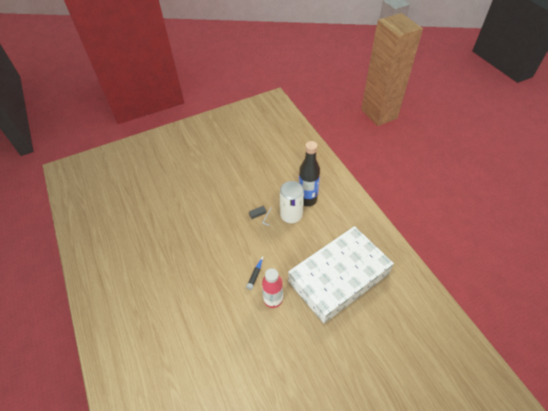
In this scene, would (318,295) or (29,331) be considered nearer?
(318,295)

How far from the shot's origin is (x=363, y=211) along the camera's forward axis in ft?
3.998

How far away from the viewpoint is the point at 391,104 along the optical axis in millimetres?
2452

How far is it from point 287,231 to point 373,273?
280mm

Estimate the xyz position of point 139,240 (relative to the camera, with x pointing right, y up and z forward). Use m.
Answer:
(-0.390, -0.101, 1.177)

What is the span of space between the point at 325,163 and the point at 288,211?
0.923 ft

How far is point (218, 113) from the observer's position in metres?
1.509

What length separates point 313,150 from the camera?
3.494 feet

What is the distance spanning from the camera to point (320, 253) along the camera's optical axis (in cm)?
107.2

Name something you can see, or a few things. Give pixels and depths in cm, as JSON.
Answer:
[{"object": "bottle", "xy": [310, 175], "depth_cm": 112.2}, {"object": "can", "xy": [291, 201], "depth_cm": 111.3}, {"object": "box", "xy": [339, 273], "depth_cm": 103.4}]

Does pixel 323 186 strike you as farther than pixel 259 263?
Yes

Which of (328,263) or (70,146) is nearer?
(328,263)

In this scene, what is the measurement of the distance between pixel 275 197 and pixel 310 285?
345mm

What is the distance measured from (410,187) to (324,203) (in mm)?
1170

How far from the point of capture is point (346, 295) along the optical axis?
997 millimetres

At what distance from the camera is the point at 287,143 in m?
1.404

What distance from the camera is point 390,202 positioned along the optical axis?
2183 mm

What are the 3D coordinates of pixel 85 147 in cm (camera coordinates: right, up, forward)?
(-116.5, 35.7, 249.7)
